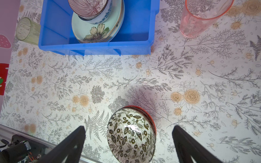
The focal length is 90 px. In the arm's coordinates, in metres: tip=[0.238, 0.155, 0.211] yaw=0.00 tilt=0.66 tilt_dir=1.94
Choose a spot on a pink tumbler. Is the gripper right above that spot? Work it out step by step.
Pink tumbler: pixel (198, 18)
Going straight down, the gripper lands at: (142, 109)
Error right in the image ≈ 0.120 m
Error up in the image ≈ 0.179 m
Image right, in the arm's axes = (cos(yaw), sin(yaw)) = (cos(0.00), sin(0.00)) = (1.000, 0.000)
Image up, in the arm's axes = (-sin(yaw), cos(yaw)) = (0.000, 1.000)
Move = error right × image right + error up × image up = 0.120 × (1.000, 0.000) + 0.179 × (0.000, 1.000) = (0.120, 0.179) m
Target = tip + move = (0.238, 0.155) + (0.120, 0.179) = (0.358, 0.334) m
Length of the move = √(0.120² + 0.179²) = 0.216 m
Lined up (within 0.02 m)? 0.216 ≥ 0.02, so no
